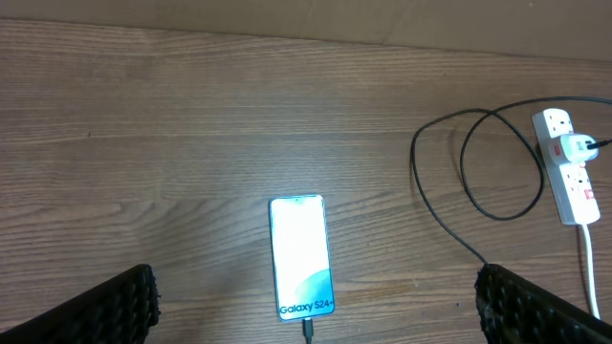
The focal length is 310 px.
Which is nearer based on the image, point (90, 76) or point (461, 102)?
point (90, 76)

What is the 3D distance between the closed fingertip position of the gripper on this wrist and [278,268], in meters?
0.324

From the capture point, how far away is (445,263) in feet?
1.533

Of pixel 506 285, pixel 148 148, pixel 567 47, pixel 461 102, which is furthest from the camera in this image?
pixel 567 47

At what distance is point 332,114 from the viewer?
1.580 ft

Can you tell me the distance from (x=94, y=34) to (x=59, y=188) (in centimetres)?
21.7

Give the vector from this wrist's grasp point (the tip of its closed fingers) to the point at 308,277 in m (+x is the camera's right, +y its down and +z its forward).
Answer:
(0.003, 0.105, 0.314)

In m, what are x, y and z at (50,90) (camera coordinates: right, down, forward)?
(-0.331, -0.106, 0.397)

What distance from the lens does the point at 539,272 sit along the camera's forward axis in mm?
502

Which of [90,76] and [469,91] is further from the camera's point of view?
[469,91]

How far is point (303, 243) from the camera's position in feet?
1.371

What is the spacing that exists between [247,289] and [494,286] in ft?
1.171

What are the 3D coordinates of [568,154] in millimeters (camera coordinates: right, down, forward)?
(433, -30, 509)

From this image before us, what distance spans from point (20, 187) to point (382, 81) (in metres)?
0.519

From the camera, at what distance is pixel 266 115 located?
0.456 metres

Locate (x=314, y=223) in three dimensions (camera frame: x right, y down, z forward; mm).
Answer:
(10, 69, 427)

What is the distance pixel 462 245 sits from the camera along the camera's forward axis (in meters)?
0.481

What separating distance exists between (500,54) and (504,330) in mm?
664

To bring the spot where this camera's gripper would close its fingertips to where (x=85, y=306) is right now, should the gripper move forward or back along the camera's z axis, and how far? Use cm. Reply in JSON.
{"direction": "back", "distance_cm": 2.8}

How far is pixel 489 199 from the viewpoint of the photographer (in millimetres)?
512

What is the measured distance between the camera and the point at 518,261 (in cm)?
49.8

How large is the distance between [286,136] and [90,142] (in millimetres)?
255

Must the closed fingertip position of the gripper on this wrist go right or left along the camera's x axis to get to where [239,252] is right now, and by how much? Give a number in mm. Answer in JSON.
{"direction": "left", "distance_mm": 86}

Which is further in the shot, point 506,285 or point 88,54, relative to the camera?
point 88,54

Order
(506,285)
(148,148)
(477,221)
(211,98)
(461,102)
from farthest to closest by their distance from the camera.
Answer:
1. (461,102)
2. (477,221)
3. (211,98)
4. (148,148)
5. (506,285)

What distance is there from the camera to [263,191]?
0.430 m

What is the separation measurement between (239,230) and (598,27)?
0.706 m
